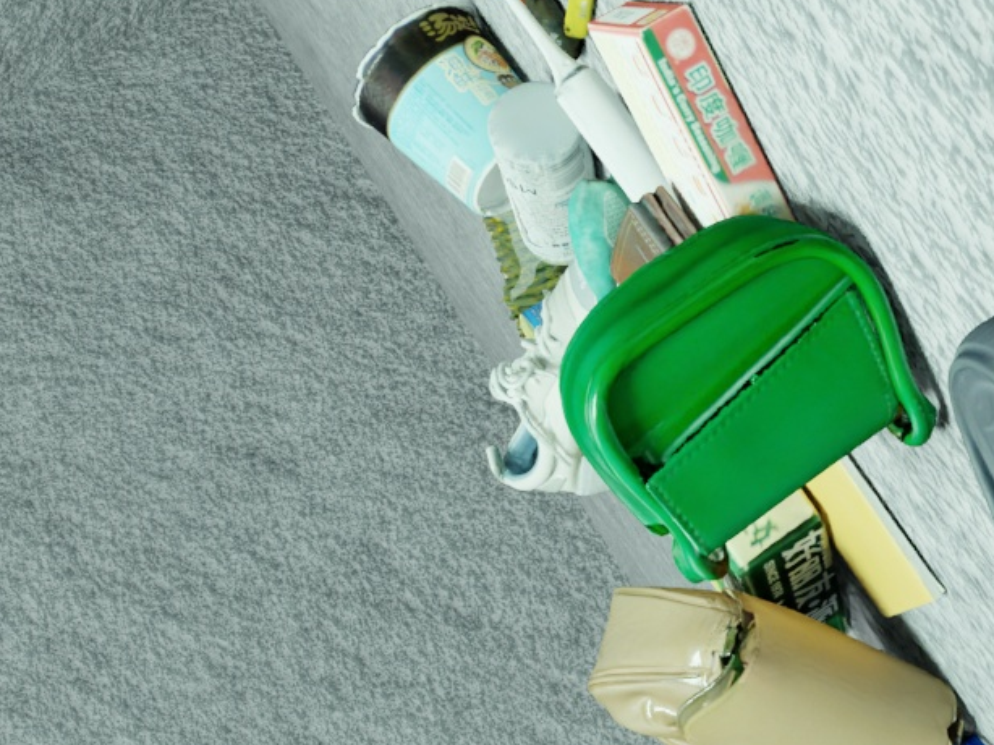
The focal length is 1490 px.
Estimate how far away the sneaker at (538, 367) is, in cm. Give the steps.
Edge pixels: (570, 267), (585, 496)
Actual size across the view ≈ 14.8 cm
Size in pixels = √((585 − 570)² + (496 − 267)²) = 229 px
Depth = focal length × actual size / size in pixels = 1490 × 14.8 / 229 = 96.3 cm
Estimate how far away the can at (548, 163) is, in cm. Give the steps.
Edge pixels: (514, 86), (571, 262)
Actual size across the view ≈ 11.7 cm
Size in pixels = √((571 − 514)² + (262 − 86)²) = 185 px
Depth = focal length × actual size / size in pixels = 1490 × 11.7 / 185 = 94.2 cm
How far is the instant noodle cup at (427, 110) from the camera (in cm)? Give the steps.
Edge pixels: (463, 7), (463, 204)
Actual size across the view ≈ 13.3 cm
Size in pixels = 204 − 7 = 197 px
Depth = focal length × actual size / size in pixels = 1490 × 13.3 / 197 = 100.6 cm
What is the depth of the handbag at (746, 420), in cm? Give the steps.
Edge pixels: (599, 475), (885, 289)
Actual size across the view ≈ 13.6 cm
Size in pixels = √((885 − 599)² + (475 − 289)²) = 341 px
Depth = focal length × actual size / size in pixels = 1490 × 13.6 / 341 = 59.4 cm
